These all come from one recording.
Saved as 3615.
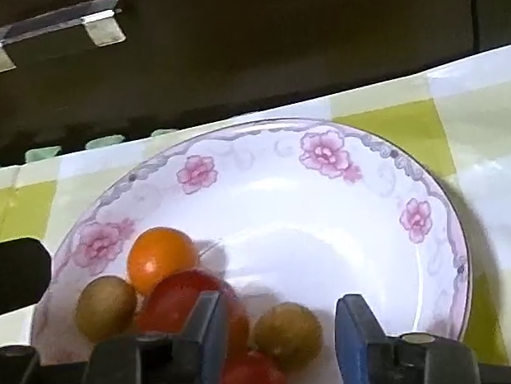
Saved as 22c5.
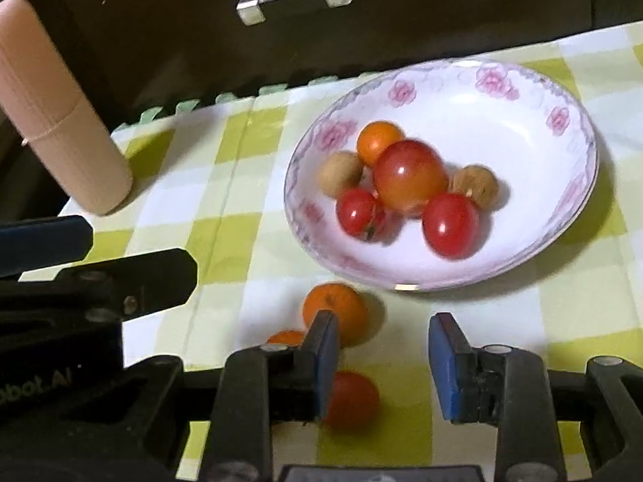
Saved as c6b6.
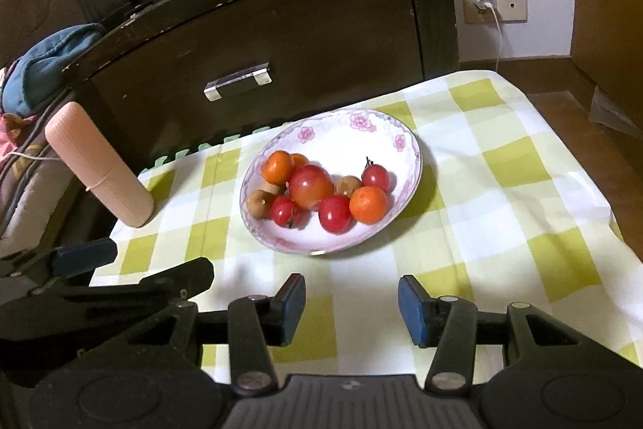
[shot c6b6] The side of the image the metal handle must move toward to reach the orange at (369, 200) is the right.
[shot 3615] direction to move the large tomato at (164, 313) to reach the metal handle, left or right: left
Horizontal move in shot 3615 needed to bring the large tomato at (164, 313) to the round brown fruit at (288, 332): right.
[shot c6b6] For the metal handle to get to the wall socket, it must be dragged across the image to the right.
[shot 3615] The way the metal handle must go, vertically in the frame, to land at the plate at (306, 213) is down.
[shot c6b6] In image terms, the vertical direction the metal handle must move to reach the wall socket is up.
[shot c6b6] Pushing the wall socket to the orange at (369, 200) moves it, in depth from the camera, closer
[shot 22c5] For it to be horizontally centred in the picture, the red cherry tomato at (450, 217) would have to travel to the left.
